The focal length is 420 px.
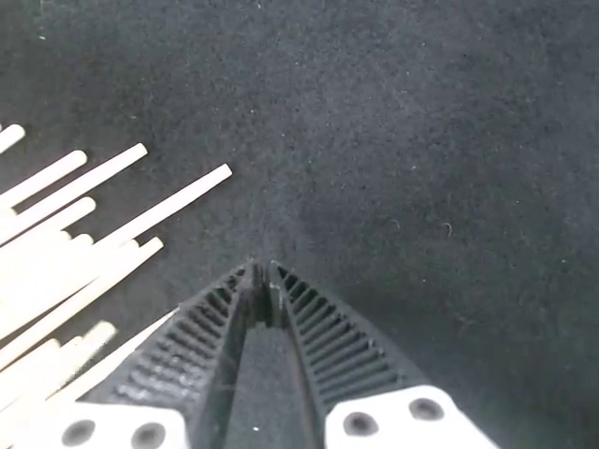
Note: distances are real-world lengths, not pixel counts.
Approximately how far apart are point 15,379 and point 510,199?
0.619 ft

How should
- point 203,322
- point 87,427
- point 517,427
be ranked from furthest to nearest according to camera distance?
point 517,427
point 203,322
point 87,427

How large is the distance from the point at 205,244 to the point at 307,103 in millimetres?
65

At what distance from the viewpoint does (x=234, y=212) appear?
0.514 feet

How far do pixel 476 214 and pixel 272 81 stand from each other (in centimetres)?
8.9

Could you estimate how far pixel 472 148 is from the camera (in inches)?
5.98

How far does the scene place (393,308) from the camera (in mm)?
147

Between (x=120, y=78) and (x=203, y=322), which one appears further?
(x=120, y=78)

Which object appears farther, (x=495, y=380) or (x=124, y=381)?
(x=495, y=380)

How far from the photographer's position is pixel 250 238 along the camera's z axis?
6.09 inches

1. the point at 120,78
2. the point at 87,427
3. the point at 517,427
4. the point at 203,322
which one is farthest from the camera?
the point at 120,78

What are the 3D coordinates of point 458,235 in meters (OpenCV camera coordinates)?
(0.057, 0.006, 0.149)

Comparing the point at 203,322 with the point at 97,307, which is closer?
the point at 203,322

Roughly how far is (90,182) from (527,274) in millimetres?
161

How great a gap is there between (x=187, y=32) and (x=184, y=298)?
10.4 cm

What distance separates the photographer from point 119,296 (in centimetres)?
15.6

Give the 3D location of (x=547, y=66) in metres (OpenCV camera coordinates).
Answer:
(0.091, -0.054, 0.153)

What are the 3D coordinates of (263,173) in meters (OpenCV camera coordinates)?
(-0.011, -0.017, 0.158)

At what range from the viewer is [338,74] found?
0.160 metres

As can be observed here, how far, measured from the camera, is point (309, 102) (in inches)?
6.29

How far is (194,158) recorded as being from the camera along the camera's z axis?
161 mm

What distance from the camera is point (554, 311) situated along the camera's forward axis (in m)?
0.142

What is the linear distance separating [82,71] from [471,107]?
150 mm
